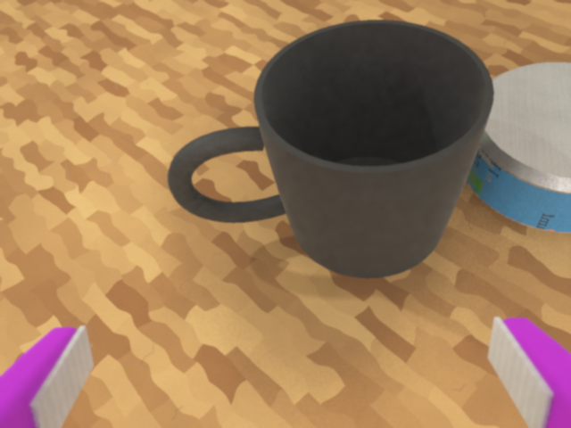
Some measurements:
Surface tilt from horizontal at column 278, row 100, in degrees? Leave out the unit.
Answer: 87
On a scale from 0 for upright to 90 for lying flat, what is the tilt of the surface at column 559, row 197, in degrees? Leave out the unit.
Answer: 1
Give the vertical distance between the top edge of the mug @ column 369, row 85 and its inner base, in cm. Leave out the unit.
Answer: 7
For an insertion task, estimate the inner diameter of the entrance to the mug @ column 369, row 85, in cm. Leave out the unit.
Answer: 8
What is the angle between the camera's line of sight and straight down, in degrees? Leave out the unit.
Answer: 38
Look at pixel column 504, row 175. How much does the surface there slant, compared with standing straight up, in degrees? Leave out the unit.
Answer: 1
